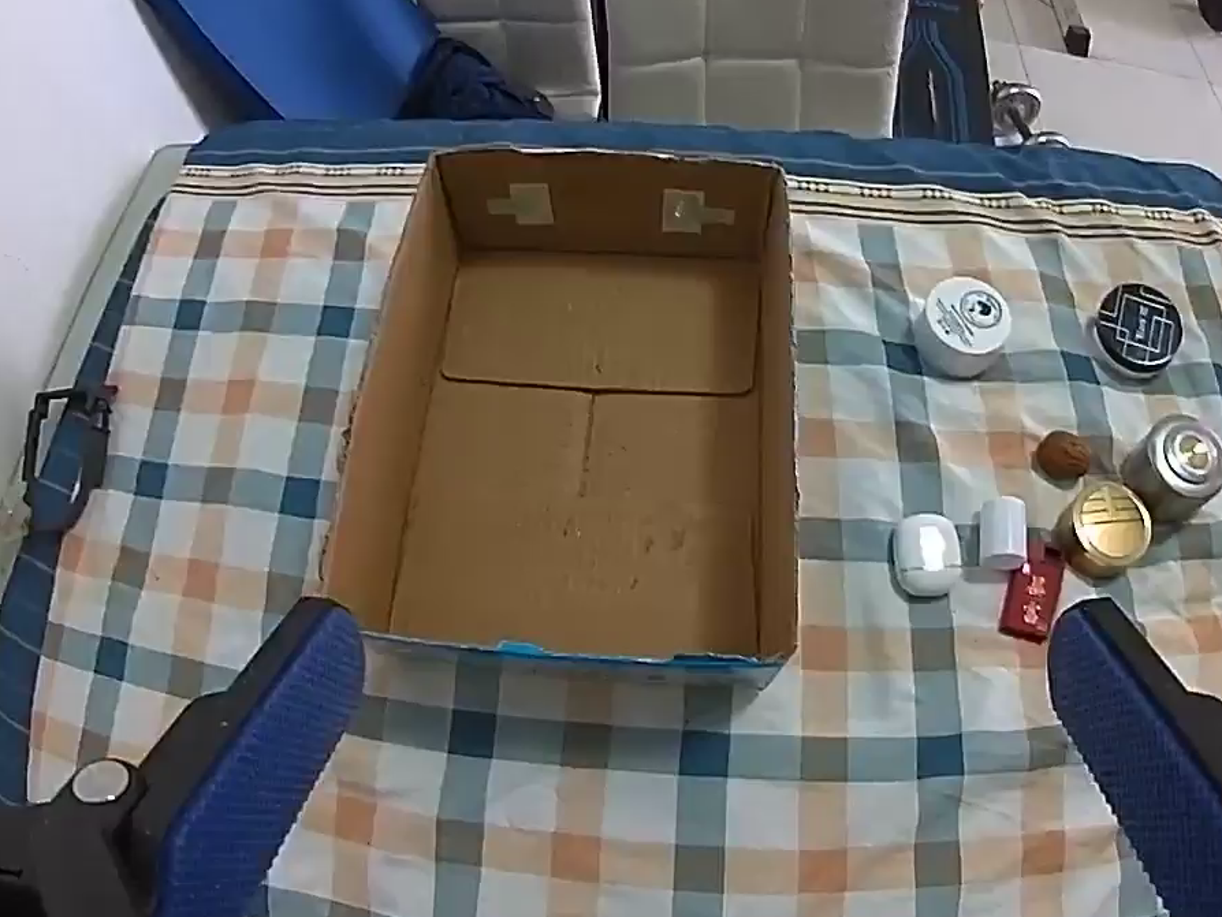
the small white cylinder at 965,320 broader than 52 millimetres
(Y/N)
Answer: Y
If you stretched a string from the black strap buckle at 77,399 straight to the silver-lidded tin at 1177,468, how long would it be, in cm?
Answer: 89.6 centimetres
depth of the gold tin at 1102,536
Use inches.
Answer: 21.1 inches
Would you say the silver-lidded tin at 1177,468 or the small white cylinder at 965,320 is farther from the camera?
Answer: The small white cylinder
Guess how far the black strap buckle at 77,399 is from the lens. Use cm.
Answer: 59.3 centimetres
